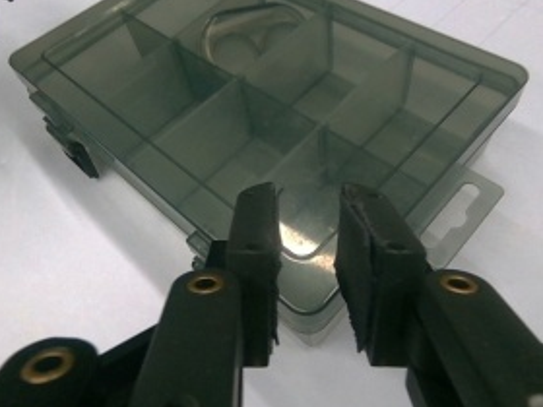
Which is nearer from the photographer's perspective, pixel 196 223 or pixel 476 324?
pixel 476 324

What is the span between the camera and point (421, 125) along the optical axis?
8.25 inches

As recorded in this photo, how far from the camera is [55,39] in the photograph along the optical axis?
0.214m

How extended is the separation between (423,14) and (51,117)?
0.220 meters

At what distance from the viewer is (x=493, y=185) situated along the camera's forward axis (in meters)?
0.150

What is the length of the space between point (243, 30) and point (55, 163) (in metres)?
0.126

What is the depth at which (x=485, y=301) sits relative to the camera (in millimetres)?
66

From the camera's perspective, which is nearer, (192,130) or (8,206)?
(192,130)

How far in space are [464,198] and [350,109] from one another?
0.193 ft

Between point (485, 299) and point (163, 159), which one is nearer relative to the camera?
point (485, 299)

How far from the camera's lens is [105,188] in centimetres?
21.8

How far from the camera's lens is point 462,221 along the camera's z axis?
15.4 centimetres

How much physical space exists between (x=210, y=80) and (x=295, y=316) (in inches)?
5.15

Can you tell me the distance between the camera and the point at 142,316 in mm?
178

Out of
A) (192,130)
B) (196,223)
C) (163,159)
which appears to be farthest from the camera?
(192,130)

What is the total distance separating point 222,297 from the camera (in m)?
0.067

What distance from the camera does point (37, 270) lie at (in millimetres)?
198

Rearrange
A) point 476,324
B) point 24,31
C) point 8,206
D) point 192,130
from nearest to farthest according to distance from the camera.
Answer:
point 476,324
point 192,130
point 8,206
point 24,31

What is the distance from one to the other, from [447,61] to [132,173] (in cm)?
13.7

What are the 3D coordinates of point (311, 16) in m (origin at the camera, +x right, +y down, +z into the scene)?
(0.020, -0.095, 0.214)

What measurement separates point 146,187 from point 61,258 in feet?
0.240

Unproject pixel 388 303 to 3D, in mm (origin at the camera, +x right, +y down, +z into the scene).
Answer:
(20, 17, 73)

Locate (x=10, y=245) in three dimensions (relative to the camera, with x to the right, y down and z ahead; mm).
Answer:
(-129, 21, 208)
